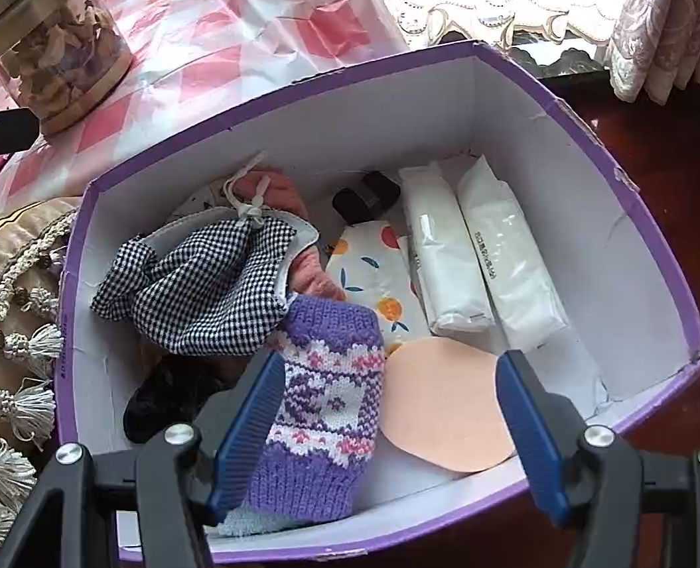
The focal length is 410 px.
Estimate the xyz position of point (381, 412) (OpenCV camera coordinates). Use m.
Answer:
(0.018, 0.079, 0.240)

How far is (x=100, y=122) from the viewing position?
0.302 metres

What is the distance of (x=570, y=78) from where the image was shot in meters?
0.921

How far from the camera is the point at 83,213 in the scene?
237 millimetres

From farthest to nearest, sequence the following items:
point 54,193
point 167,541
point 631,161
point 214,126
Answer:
1. point 631,161
2. point 54,193
3. point 214,126
4. point 167,541

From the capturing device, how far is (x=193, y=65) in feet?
0.980

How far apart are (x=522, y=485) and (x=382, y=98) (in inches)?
9.64

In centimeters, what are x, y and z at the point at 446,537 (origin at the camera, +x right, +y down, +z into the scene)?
(16.1, 47.2, 63.1)

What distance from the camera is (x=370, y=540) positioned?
13.2cm

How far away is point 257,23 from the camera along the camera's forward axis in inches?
11.65

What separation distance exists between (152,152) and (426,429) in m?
0.254

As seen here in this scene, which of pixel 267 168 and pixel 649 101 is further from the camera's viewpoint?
pixel 649 101

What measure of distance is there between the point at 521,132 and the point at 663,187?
2.939 ft

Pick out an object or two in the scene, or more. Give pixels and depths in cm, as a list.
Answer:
- black-and-white houndstooth drawstring pouch (213, 289): 25.5 cm
- pink garment (312, 266): 25.8 cm
- purple box (545, 100): 20.2 cm
- purple knitted sock (319, 398): 22.1 cm

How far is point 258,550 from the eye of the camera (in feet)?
0.459

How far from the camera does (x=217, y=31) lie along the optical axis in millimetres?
319

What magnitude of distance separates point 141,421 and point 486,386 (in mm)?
213

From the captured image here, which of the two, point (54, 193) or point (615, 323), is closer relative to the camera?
point (615, 323)
